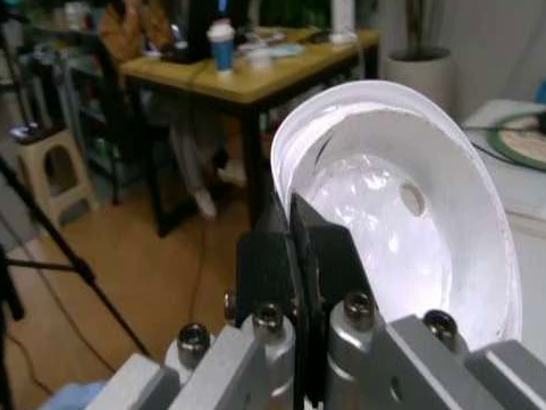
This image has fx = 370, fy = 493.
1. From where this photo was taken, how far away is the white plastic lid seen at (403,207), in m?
about 0.174 m
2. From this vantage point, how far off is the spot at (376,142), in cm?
about 17.5 cm
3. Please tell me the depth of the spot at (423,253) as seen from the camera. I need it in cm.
about 16.9 cm
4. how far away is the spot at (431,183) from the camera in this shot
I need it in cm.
about 17.3 cm
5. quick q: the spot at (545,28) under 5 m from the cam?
yes
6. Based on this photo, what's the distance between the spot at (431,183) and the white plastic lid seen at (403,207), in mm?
about 15 mm
